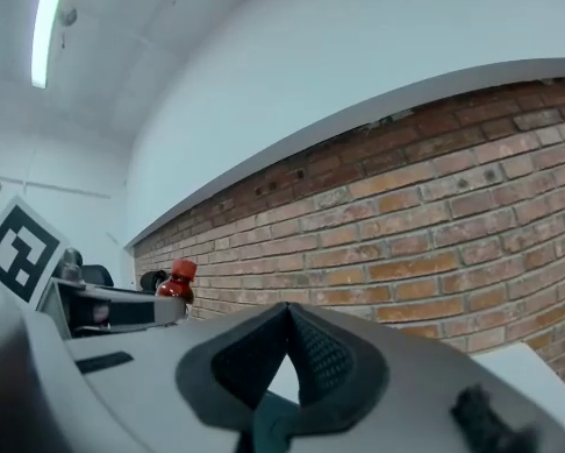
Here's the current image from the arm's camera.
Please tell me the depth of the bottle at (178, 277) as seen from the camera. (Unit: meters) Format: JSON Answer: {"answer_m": 0.186}
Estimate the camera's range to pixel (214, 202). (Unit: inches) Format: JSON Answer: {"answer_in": 34.3}
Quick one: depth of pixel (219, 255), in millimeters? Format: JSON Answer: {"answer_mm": 818}
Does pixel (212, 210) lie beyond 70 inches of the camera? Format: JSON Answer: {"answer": false}
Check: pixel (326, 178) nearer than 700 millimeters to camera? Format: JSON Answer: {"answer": true}
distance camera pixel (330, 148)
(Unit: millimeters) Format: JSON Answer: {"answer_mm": 530}
